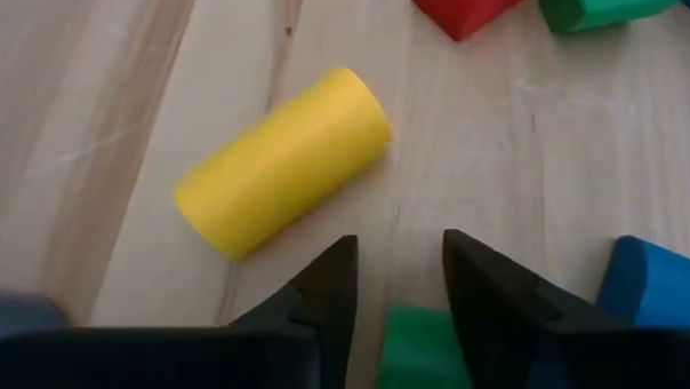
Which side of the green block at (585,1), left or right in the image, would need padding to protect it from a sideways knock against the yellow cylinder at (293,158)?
left

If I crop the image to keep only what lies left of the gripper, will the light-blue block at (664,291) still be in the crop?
no

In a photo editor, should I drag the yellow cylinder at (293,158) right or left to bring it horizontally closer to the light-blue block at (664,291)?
right

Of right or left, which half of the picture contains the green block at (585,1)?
right

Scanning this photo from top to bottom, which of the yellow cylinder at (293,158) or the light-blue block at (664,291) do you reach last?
the light-blue block

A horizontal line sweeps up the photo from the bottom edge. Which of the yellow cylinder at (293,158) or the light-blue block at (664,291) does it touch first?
the light-blue block

